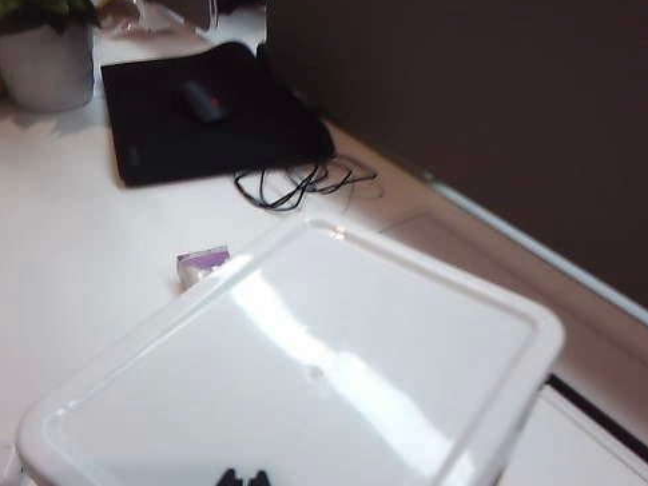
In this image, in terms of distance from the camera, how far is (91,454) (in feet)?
0.614

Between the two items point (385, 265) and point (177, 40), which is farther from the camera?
point (177, 40)

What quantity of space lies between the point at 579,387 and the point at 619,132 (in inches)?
8.75

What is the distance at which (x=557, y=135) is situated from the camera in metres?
0.586

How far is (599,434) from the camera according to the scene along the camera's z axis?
0.492 m

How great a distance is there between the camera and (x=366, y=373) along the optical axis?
0.219m

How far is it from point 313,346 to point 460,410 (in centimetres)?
5.7

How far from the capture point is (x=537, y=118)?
0.597 meters

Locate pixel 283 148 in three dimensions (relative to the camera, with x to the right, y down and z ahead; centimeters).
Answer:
(-5.3, -12.4, 80.4)

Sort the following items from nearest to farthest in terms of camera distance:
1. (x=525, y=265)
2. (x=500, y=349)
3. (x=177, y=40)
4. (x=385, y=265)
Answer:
(x=500, y=349) → (x=385, y=265) → (x=525, y=265) → (x=177, y=40)

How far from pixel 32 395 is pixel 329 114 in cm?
55.7

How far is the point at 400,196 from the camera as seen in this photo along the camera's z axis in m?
0.760

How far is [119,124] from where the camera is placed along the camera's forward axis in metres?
0.836

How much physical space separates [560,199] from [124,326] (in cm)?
44.2

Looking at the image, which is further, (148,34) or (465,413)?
(148,34)

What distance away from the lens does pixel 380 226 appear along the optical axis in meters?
0.711

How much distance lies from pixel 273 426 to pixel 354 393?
0.103 ft

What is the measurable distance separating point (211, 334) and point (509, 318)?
0.117 metres

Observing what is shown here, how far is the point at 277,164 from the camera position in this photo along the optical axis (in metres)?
0.792

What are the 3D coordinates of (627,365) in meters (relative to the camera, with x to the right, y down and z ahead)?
(0.272, 0.110, 0.555)

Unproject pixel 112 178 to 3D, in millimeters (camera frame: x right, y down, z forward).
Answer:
(-270, -83, 772)

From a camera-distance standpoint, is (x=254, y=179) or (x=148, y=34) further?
(x=148, y=34)

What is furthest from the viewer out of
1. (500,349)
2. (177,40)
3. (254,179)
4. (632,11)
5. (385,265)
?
(177,40)
